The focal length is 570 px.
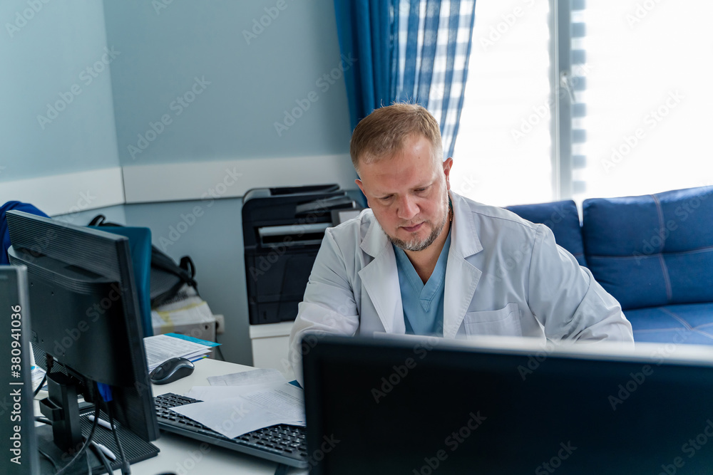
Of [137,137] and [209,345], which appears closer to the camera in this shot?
[209,345]

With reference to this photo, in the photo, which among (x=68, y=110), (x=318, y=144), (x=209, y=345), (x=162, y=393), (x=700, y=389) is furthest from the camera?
(x=318, y=144)

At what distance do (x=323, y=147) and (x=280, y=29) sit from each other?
64 centimetres

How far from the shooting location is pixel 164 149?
297cm

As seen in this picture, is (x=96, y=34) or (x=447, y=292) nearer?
(x=447, y=292)

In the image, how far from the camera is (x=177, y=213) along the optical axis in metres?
3.02

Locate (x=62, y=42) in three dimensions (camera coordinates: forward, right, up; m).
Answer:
(2.56, -1.33, 0.88)

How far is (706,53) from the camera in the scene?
117 inches

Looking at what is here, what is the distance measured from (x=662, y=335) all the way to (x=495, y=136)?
1.31 metres

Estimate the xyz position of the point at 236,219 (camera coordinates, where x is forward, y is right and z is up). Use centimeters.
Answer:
(307, -65, 10)

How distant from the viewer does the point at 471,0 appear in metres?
2.88

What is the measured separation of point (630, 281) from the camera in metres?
2.60

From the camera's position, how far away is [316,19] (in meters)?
2.95

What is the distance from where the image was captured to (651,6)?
2.96 meters

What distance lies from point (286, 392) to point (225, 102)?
207 cm

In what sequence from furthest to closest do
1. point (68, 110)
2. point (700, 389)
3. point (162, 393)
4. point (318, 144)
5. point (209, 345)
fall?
point (318, 144)
point (68, 110)
point (209, 345)
point (162, 393)
point (700, 389)

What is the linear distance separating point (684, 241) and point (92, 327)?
2592 mm

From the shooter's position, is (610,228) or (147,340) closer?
(147,340)

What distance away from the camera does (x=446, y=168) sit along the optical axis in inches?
60.4

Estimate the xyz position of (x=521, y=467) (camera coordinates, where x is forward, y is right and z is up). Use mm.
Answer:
(472, 138, -192)

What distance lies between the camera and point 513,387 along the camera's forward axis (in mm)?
458

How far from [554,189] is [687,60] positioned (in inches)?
37.2

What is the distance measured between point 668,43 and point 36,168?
314 centimetres
